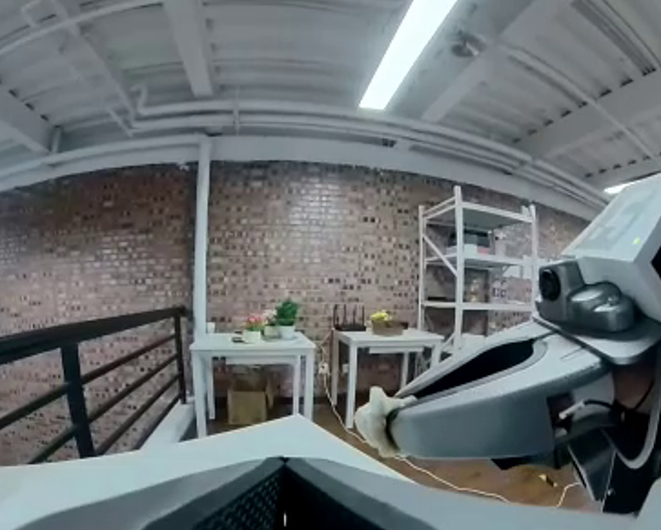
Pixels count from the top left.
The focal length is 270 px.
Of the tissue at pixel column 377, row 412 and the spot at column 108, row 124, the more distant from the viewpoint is the spot at column 108, row 124.
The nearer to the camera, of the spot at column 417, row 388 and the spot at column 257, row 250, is the spot at column 417, row 388.
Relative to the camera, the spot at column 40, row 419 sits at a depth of 175 cm.
